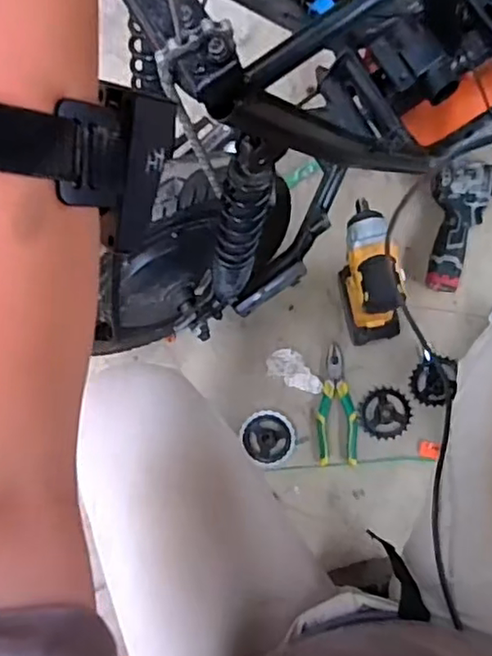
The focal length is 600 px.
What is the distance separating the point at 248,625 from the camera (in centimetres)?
47.7

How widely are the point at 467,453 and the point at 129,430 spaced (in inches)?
11.42

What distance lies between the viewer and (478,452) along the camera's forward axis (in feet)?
1.58

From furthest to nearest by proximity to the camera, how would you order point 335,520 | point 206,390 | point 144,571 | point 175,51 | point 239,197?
point 206,390 → point 335,520 → point 239,197 → point 144,571 → point 175,51

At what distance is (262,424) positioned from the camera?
3.184 ft

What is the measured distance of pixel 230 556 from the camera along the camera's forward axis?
0.48 m

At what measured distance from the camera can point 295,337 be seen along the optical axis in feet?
3.23

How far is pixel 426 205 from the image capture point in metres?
1.02

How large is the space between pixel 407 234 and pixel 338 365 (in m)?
0.24

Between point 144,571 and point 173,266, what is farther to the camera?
point 173,266

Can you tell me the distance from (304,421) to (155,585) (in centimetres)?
51.2

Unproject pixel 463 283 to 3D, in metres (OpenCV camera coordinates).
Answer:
(0.348, -0.067, 0.962)

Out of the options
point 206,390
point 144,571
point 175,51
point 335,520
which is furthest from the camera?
point 206,390

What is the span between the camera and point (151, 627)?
48.5cm

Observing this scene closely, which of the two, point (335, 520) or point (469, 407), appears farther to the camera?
point (335, 520)

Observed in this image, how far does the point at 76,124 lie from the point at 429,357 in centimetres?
80.4

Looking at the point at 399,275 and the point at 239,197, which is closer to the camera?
the point at 239,197

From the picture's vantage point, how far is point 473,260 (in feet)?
3.14

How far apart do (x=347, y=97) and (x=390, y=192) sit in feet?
0.82

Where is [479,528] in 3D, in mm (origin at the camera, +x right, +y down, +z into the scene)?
(190, 164, 467)

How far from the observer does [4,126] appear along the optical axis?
214 mm

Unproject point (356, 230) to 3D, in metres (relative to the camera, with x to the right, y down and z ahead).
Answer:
(0.137, -0.117, 0.759)

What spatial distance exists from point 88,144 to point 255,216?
37.5 centimetres
